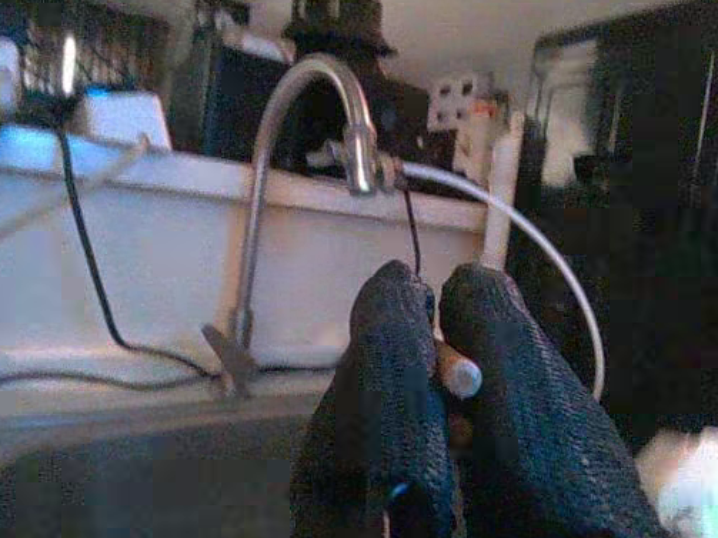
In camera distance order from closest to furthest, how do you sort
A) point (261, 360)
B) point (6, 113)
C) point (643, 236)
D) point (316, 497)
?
1. point (316, 497)
2. point (6, 113)
3. point (643, 236)
4. point (261, 360)

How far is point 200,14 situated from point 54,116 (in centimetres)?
33.7

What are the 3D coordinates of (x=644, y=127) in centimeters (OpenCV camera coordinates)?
(28.0, -13.8, 54.7)

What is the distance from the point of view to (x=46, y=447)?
1.477 ft

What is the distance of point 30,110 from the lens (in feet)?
1.595

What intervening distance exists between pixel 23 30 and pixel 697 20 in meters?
0.612

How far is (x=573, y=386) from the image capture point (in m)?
0.067

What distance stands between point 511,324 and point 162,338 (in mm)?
568

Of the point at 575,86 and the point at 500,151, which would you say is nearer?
the point at 575,86

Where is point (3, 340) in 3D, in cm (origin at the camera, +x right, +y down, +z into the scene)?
(-31.2, 6.3, 52.1)

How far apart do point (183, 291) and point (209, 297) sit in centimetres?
2.8

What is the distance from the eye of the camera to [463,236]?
0.797 m

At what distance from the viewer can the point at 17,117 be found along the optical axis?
47.9 cm

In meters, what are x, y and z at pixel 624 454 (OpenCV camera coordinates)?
(0.029, 0.020, 0.062)

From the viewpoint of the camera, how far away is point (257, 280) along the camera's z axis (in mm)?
645

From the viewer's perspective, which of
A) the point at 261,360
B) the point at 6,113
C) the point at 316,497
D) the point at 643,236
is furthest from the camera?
the point at 261,360

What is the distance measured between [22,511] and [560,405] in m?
0.474

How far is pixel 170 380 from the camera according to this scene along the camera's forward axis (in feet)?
1.910

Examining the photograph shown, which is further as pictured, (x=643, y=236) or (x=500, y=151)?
(x=500, y=151)

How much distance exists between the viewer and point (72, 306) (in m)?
0.542

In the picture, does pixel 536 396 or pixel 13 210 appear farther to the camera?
pixel 13 210

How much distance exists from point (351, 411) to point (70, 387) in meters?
0.551

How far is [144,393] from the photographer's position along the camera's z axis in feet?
1.843
